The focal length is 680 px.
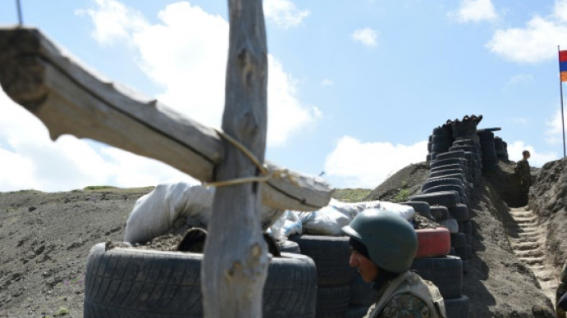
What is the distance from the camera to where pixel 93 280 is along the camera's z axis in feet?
14.4

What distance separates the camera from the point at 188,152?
7.36 ft

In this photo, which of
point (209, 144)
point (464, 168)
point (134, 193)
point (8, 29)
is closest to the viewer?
point (8, 29)

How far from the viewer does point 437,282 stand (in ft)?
24.9

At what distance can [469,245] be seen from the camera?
12.6m

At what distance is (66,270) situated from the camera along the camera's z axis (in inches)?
502

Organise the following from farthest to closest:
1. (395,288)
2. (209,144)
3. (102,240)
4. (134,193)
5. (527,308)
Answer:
1. (134,193)
2. (102,240)
3. (527,308)
4. (395,288)
5. (209,144)

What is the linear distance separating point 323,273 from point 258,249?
444 cm

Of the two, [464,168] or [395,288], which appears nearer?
[395,288]

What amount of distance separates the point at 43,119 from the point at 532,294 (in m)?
11.6

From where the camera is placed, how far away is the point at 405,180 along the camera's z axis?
868 inches

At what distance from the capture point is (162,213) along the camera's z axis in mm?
5896

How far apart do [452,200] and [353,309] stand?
6.18 m

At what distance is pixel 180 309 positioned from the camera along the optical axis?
13.4 ft

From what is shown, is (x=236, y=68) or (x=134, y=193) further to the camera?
(x=134, y=193)

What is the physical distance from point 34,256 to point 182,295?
1387 centimetres

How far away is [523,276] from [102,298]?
35.0 feet

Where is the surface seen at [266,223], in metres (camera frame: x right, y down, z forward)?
(-0.15, 0.55, 5.73)

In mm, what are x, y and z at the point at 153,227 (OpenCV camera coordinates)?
(-1142, 603, 5915)

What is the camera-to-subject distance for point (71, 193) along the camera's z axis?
3069 centimetres

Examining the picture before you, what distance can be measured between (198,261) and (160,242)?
1.38 meters

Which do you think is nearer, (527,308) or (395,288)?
(395,288)

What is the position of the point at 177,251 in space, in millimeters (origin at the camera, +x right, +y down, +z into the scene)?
(-756, 659, 4799)
